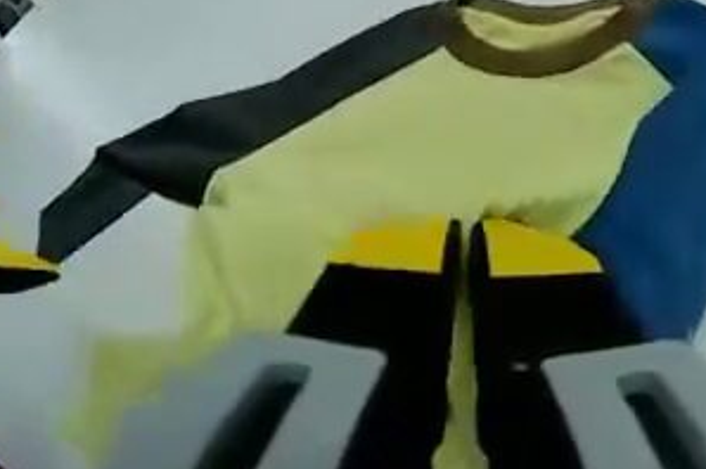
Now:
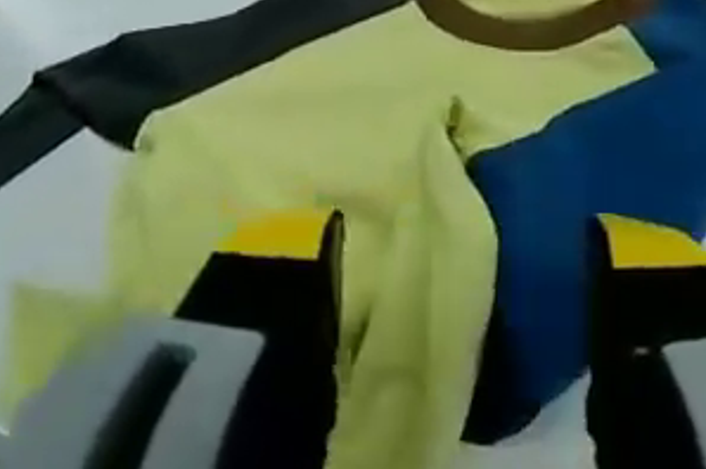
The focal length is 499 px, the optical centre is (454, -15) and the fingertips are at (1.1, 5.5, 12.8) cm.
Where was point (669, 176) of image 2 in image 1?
[691, 180]
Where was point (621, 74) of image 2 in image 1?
[633, 86]
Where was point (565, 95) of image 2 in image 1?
[587, 113]
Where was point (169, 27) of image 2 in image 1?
[224, 95]
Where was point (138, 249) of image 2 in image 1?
[217, 292]
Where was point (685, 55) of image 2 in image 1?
[685, 60]
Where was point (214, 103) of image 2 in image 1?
[276, 155]
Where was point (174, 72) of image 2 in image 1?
[234, 133]
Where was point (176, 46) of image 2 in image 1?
[233, 110]
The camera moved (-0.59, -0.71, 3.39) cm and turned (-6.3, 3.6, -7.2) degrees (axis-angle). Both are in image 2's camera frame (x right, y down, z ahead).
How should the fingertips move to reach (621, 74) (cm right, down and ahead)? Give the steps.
Same point in image 1: (633, 86)
Lens distortion: small
With the camera's turn undone = (633, 86) rotated by (6.3, -3.6, 7.2) degrees = (585, 47)
Shift in x = 585 - 621 = -36 px
Pixels from centre = 585 - 454 = 131 px
Depth = (focal length × move right - pixels from centre × move ahead) / shift = (499 × (-0.59) - 131 × 3.39) / (-36) = (-294.41 - 444.09) / (-36) = -738.5 / (-36) = 20.5 cm
Right of the camera ≈ 7.2 cm
Down from the camera ≈ 3.9 cm
Offset = (right, down, depth) - fingertips = (7.2, 3.9, 20.5) - (1.1, 5.5, 12.8) = (6.1, -1.6, 7.7) cm
If I closed now, would that point be between the fingertips? no
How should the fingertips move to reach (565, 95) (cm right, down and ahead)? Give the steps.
Same point in image 1: (587, 113)
Lens distortion: small
With the camera's turn undone = (587, 113) rotated by (6.3, -3.6, 7.2) degrees = (538, 68)
Shift in x = 538 - 565 = -27 px
Pixels from centre = 538 - 454 = 84 px
Depth = (focal length × move right - pixels from centre × move ahead) / shift = (499 × (-0.59) - 84 × 3.39) / (-27) = (-294.41 - 284.76) / (-27) = -579.17 / (-27) = 21.5 cm
Right of the camera ≈ 4.9 cm
Down from the camera ≈ 4.9 cm
Offset = (right, down, depth) - fingertips = (4.9, 4.9, 21.5) - (1.1, 5.5, 12.8) = (3.8, -0.6, 8.7) cm
If I closed now, would that point be between the fingertips? no
